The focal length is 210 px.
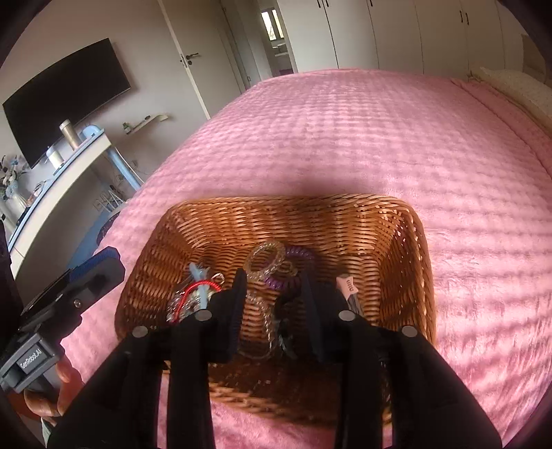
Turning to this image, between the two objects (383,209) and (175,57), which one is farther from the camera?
(175,57)

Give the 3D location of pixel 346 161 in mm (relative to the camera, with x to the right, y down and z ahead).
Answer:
(116, -103, 324)

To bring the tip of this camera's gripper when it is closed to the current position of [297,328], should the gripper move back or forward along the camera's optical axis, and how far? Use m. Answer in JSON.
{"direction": "forward", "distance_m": 0.041}

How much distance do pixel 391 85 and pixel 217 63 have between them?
7.066 feet

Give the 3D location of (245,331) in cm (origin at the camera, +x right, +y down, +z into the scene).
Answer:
(-2.9, 10.1, 18.3)

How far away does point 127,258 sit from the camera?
0.308m

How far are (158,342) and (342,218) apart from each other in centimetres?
18.5

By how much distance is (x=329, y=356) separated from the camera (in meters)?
0.066

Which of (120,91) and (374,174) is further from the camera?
(120,91)

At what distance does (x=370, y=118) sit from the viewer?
413 millimetres

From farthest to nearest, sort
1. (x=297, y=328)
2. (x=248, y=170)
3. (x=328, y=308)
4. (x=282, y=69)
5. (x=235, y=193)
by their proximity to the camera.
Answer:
(x=282, y=69)
(x=248, y=170)
(x=235, y=193)
(x=297, y=328)
(x=328, y=308)

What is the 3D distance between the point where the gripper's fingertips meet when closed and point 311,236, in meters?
0.103

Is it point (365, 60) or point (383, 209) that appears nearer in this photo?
point (383, 209)

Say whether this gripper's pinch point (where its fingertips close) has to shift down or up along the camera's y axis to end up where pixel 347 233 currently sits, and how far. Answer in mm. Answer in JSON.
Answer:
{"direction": "up", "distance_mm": 27}

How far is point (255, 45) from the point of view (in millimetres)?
2632

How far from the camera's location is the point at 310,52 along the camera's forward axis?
133.9cm

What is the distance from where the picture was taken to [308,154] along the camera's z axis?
0.364 metres

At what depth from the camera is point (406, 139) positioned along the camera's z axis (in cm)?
33.5

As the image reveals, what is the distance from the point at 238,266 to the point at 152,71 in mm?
1977

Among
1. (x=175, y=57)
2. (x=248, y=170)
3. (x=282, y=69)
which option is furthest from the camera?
(x=282, y=69)

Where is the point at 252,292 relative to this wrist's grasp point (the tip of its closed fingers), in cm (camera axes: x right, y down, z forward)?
(-2.4, 3.0, 7.2)

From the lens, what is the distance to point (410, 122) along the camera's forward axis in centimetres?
37.5

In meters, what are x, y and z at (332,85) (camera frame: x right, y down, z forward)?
(0.216, -0.525, 0.660)

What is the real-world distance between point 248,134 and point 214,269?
1.215 ft

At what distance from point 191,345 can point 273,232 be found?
179 millimetres

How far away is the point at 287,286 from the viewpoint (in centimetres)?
18.4

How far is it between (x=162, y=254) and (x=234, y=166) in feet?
0.747
